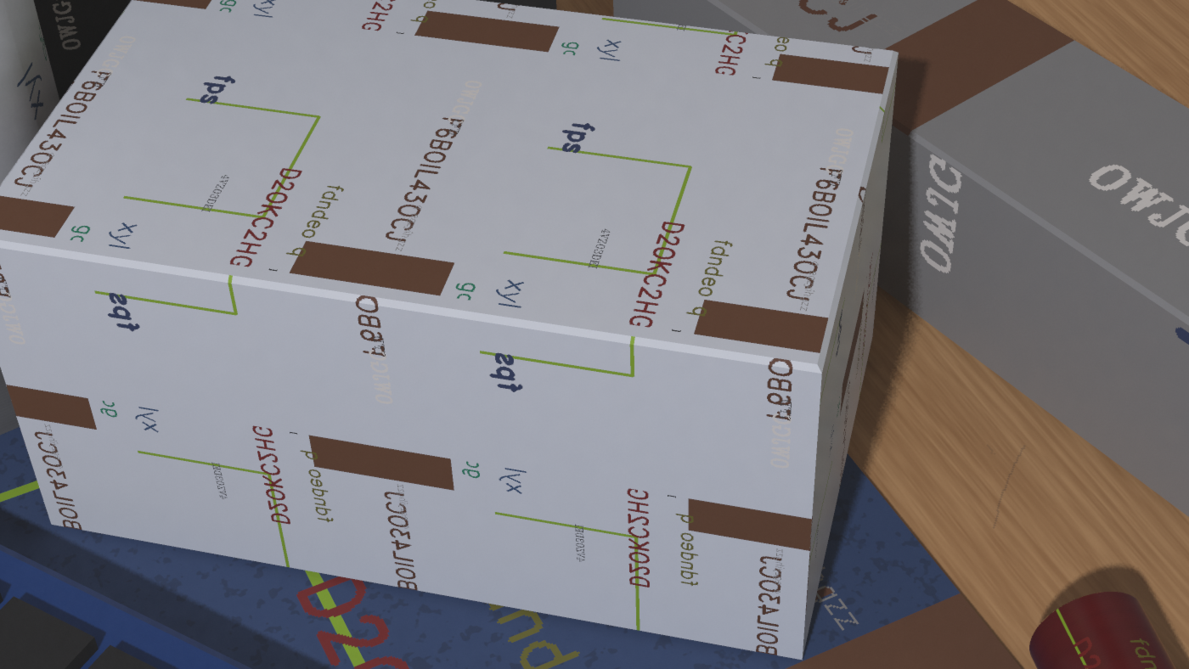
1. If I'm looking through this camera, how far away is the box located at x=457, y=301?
28.6 cm.
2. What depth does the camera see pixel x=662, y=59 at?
32.5 cm.
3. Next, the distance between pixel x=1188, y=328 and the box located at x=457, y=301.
11.6 cm.
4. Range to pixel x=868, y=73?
32.1 cm.
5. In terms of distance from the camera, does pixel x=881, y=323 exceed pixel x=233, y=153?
Yep.
